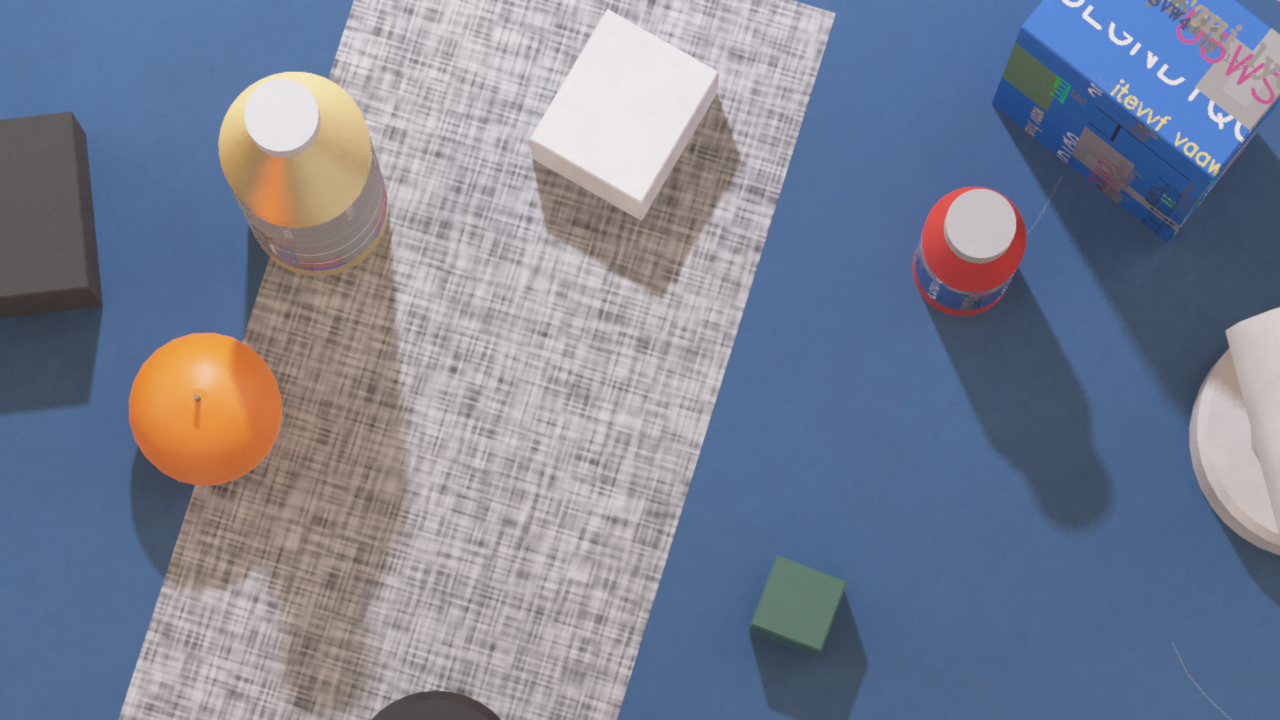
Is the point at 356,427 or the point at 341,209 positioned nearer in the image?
the point at 341,209

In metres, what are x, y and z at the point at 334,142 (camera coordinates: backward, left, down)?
(-1.751, 0.126, -0.090)

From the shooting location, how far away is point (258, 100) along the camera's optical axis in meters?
1.718

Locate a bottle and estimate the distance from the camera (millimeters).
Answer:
[969,251], 1804 millimeters

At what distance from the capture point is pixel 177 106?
1.924 meters

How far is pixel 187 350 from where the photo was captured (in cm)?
185.2

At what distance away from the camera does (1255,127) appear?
1.793 meters

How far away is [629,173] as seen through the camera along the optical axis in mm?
1875

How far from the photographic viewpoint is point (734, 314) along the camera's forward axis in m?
1.909

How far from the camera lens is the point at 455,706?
1.773 m

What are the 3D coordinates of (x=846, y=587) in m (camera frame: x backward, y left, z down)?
(-1.891, -0.092, 0.102)

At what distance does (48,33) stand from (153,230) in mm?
104

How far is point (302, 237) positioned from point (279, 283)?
100 millimetres

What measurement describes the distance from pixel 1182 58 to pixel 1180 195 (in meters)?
0.078

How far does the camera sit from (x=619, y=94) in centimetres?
188.0

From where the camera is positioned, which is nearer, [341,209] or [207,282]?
[341,209]

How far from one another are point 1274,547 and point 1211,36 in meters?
0.244
